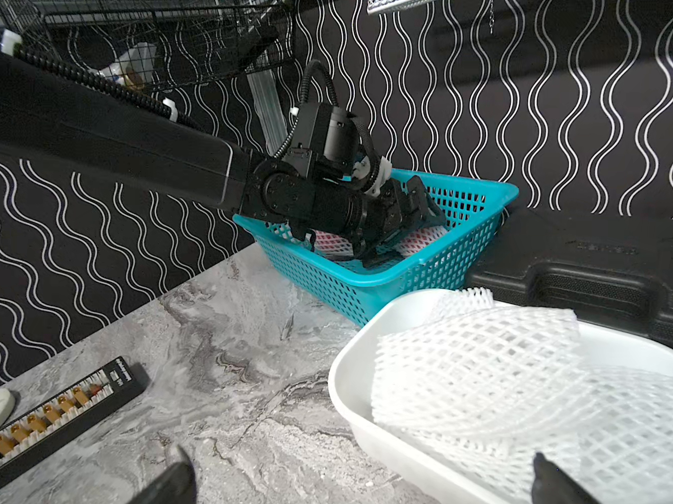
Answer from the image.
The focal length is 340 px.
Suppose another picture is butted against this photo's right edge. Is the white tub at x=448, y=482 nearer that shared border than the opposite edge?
yes
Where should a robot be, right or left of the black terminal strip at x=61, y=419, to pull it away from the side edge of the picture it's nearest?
right
